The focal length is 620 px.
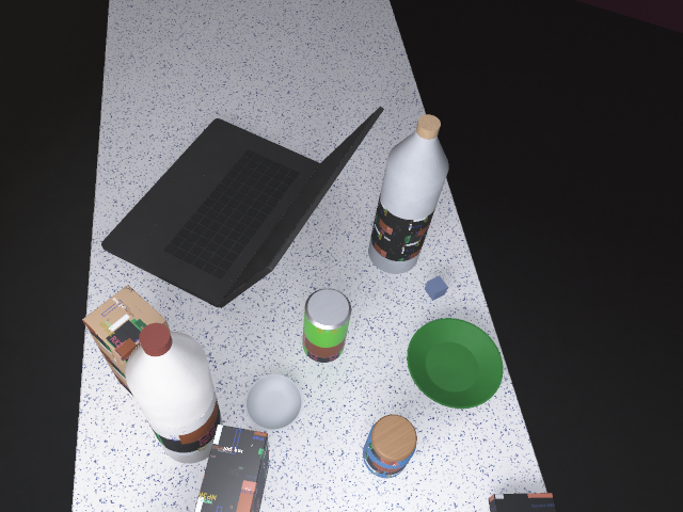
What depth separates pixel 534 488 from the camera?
86.9 cm

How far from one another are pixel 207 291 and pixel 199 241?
0.323ft

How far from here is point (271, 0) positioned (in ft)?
4.688

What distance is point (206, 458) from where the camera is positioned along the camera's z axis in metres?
0.853

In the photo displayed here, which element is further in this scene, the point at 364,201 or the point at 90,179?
the point at 90,179

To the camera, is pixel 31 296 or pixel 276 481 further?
pixel 31 296

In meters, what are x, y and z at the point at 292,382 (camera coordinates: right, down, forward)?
(-0.071, 0.186, 0.905)

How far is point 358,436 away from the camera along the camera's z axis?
0.888m

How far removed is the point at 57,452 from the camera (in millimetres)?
1707

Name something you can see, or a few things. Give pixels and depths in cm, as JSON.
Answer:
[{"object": "plate", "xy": [455, 363], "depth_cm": 96.0}, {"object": "bottle", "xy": [175, 392], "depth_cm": 65.0}, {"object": "can", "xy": [326, 324], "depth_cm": 84.6}]

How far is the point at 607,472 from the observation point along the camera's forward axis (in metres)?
1.805

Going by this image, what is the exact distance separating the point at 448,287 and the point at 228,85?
0.618 meters

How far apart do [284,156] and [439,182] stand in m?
0.392

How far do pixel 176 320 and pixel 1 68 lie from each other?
6.871 feet

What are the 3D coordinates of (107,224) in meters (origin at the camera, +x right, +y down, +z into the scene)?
(-0.401, -0.054, 1.052)

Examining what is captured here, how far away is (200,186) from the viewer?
109.9 cm

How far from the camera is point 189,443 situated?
30.48 inches

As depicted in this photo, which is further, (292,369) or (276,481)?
(292,369)
